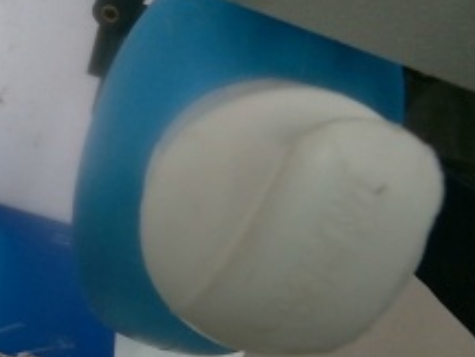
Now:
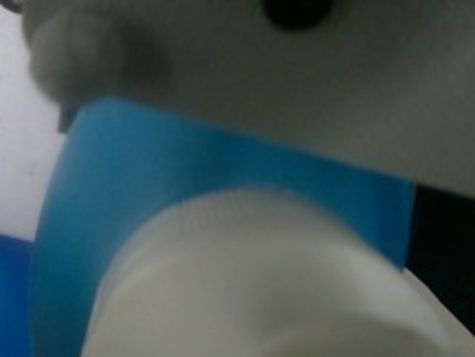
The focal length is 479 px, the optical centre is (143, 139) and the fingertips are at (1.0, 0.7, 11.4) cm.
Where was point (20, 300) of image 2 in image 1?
[25, 267]
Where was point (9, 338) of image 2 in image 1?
[14, 300]
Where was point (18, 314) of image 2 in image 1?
[23, 279]
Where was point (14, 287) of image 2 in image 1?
[18, 255]
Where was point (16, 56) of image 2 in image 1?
[29, 25]
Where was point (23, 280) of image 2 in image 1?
[27, 249]
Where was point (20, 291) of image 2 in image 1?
[25, 259]
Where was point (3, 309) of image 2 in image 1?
[8, 274]
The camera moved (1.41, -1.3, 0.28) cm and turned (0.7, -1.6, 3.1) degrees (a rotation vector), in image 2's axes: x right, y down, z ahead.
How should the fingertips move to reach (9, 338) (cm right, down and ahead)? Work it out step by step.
In image 1: (14, 300)
Lens distortion: small
Corrected for the turn = (14, 300) rotated by (-0.7, 1.6, -3.1) degrees = (37, 312)
Parallax in x = 37 - 9 = 28 px
Pixels from centre = 37 - 143 = -106 px
Depth = (focal length × move right - pixels from centre × move ahead) / parallax = (479 × 1.41 - (-106) × 0.28) / 28 = (675.39 - (-29.68)) / 28 = 705.07 / 28 = 25.2 cm
Right of the camera = (x - centre x) × depth / focal length = (9 - 143) × 25.2 / 479 = -7.0 cm
Down from the camera = (y - centre y) × depth / focal length = (338 - 139) × 25.2 / 479 = 10.5 cm
From the fingertips = (right, down, depth) - fingertips = (-7.0, 10.5, 25.2) - (1.0, 0.7, 11.4) = (-8.0, 9.8, 13.8) cm
Would closing now pinch that exact spot? no
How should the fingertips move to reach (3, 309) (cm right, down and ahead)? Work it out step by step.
In image 1: (8, 274)
Lens distortion: small
Corrected for the turn = (8, 274) rotated by (-0.7, 1.6, -3.1) degrees = (29, 286)
Parallax in x = 29 - 3 = 26 px
Pixels from centre = 29 - 143 = -114 px
Depth = (focal length × move right - pixels from centre × move ahead) / parallax = (479 × 1.41 - (-114) × 0.28) / 26 = (675.39 - (-31.92)) / 26 = 707.31 / 26 = 27.2 cm
Right of the camera = (x - centre x) × depth / focal length = (3 - 143) × 27.2 / 479 = -7.9 cm
Down from the camera = (y - centre y) × depth / focal length = (309 - 139) × 27.2 / 479 = 9.7 cm
From the fingertips = (right, down, depth) - fingertips = (-7.9, 9.7, 27.2) - (1.0, 0.7, 11.4) = (-8.9, 9.0, 15.8) cm
Would closing now pinch that exact spot? no
